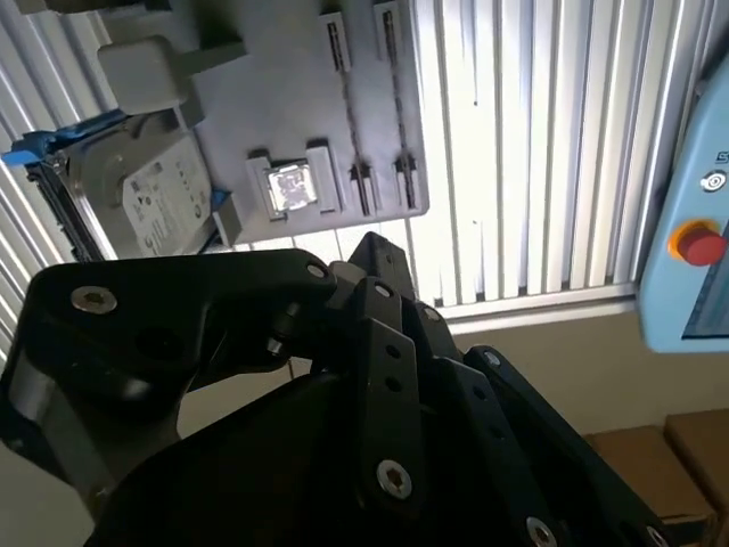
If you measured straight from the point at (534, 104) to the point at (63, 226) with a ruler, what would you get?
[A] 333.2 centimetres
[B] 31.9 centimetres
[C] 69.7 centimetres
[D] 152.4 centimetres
B
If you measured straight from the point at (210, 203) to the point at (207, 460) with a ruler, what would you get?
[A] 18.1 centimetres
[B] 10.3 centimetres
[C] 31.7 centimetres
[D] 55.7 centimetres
C
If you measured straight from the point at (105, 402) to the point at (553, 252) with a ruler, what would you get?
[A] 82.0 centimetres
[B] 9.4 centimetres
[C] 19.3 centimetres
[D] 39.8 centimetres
D
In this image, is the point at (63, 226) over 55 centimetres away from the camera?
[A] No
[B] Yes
A
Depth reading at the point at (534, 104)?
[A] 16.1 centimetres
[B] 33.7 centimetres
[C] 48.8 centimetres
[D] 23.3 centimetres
B
